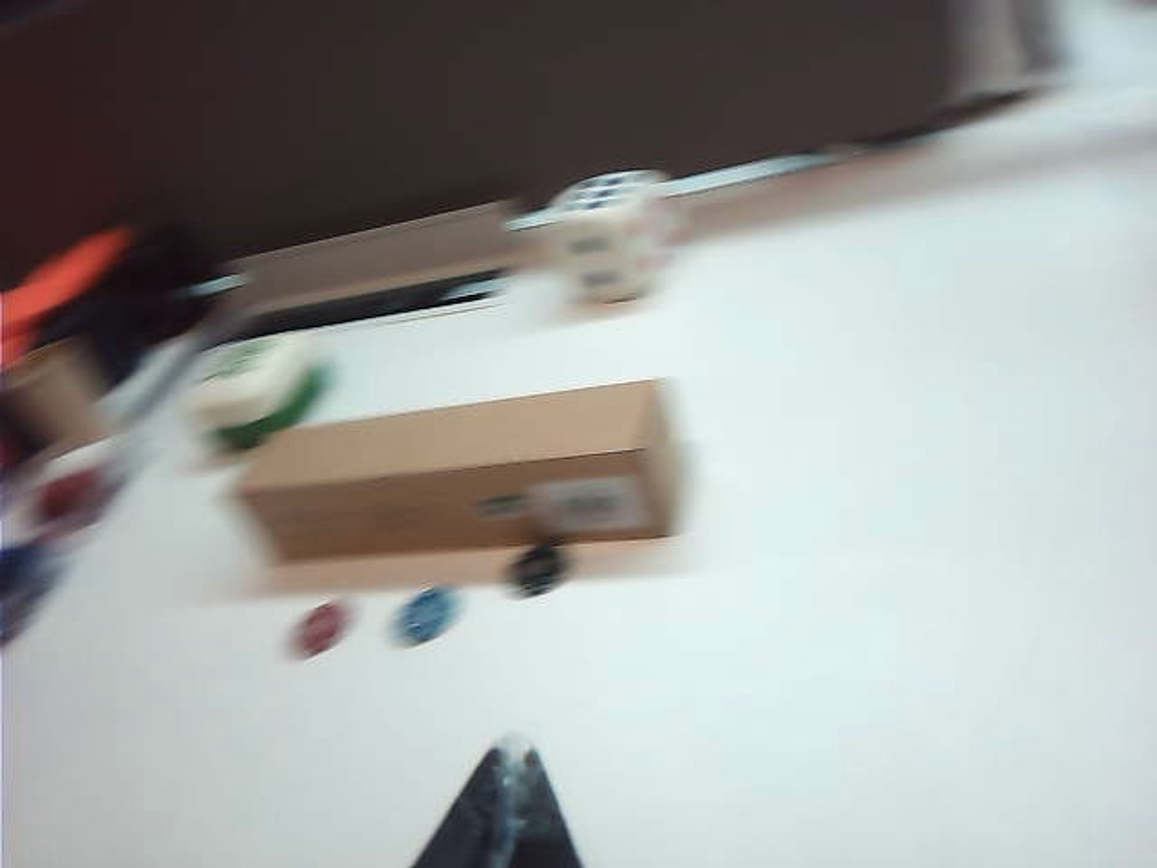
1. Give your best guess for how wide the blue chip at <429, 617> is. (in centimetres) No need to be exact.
Approx. 4 centimetres
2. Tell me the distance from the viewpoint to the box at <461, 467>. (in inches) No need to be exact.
Approx. 19 inches
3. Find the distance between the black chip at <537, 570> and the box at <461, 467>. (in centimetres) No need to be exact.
Approx. 8 centimetres
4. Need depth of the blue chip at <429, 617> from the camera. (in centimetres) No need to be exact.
Approx. 48 centimetres
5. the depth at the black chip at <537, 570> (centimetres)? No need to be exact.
Approx. 48 centimetres
